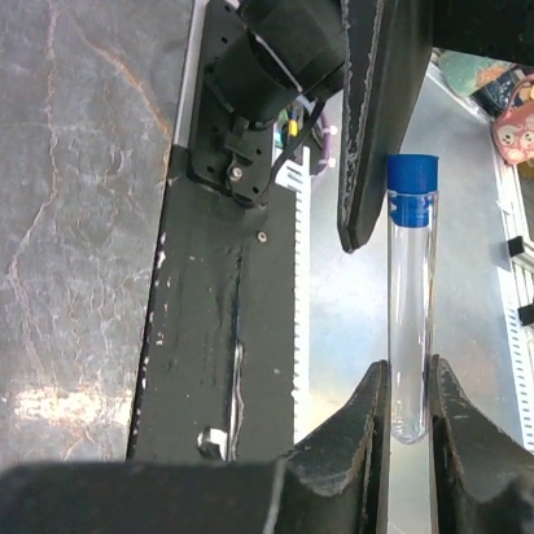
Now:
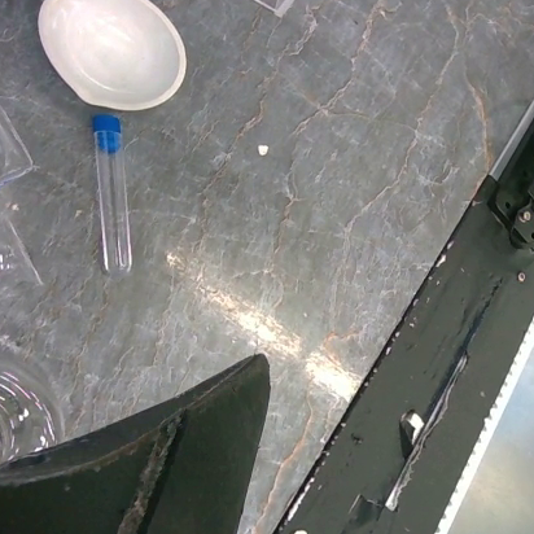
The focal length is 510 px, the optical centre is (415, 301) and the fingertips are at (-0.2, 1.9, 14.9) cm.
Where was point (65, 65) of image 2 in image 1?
out of view
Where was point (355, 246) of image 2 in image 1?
[35, 290]
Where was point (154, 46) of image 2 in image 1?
out of view
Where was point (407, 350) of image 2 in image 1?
[168, 371]
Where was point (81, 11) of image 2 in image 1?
out of view
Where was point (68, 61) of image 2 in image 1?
out of view
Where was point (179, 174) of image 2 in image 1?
out of view
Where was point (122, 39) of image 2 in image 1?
out of view
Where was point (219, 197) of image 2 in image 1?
out of view
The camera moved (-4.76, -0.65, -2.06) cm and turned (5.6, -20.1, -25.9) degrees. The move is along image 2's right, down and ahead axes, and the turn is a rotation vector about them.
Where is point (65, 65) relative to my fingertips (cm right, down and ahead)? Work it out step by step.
In image 1: out of view, so can't triangulate
Estimated depth ≈ 24.8 cm
Right of the camera ≈ -17.3 cm
Down from the camera ≈ -11.6 cm
Offset = (right, down, depth) - fingertips = (-17.3, -11.6, 24.8) - (-0.2, 1.9, 14.9) = (-17.1, -13.5, 9.9) cm
Is that point where the fingertips would close? no
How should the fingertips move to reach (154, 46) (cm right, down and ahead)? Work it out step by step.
In image 1: out of view, so can't triangulate
Estimated depth ≈ 27.4 cm
Right of the camera ≈ -14.2 cm
Down from the camera ≈ -13.9 cm
Offset = (right, down, depth) - fingertips = (-14.2, -13.9, 27.4) - (-0.2, 1.9, 14.9) = (-14.0, -15.8, 12.5) cm
Is that point where the fingertips would close? no
